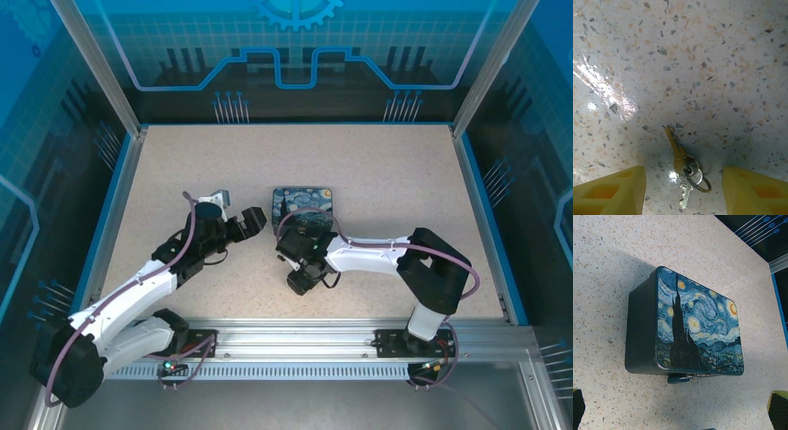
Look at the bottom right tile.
The Starry-Night box located at (696, 326) is located 6.3 inches from the end effector's fingertips.
To grasp the padlock located at (684, 378), the jaws have to slide right.
Along the gripper's pointing direction, the padlock located at (684, 378) lies ahead of the fingertips by 5.5 inches.
